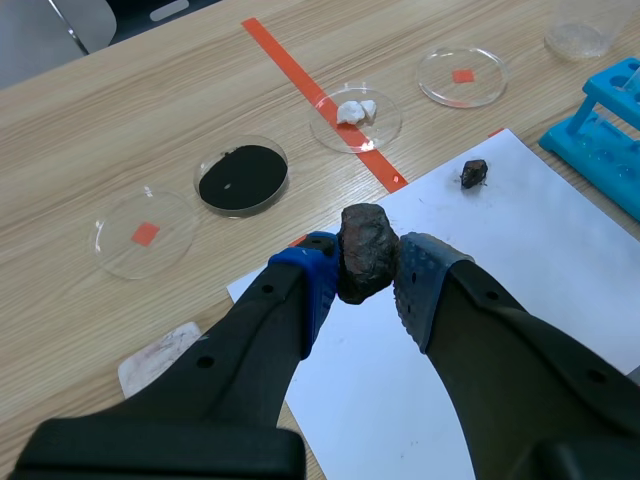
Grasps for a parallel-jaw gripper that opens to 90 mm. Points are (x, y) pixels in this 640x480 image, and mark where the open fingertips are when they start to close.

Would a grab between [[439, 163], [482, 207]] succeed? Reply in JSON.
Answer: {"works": false, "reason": "slips"}

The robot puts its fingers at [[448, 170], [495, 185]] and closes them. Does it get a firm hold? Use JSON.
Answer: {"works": true}

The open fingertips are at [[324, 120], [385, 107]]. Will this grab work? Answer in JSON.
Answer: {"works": true}

